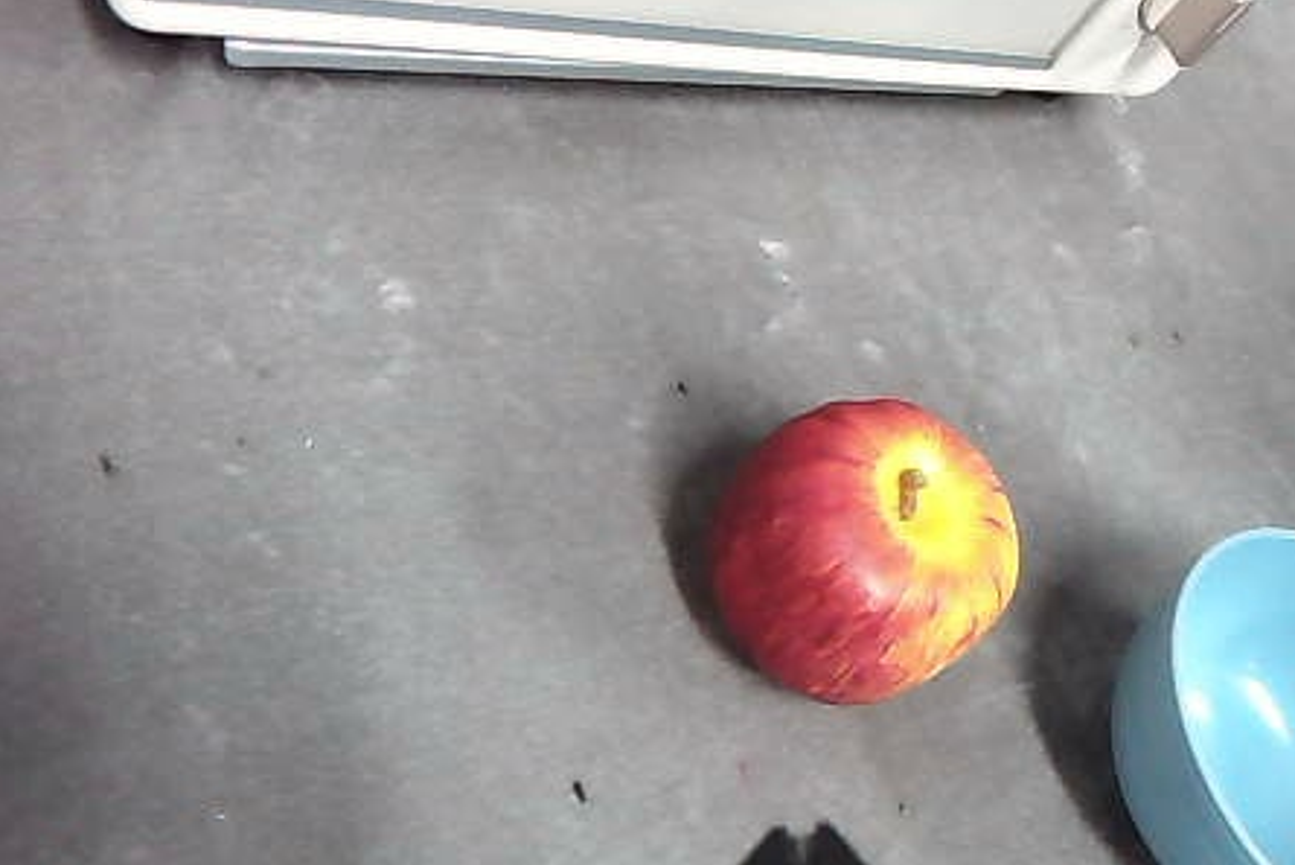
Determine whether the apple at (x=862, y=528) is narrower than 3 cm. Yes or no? No
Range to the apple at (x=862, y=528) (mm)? 305 mm
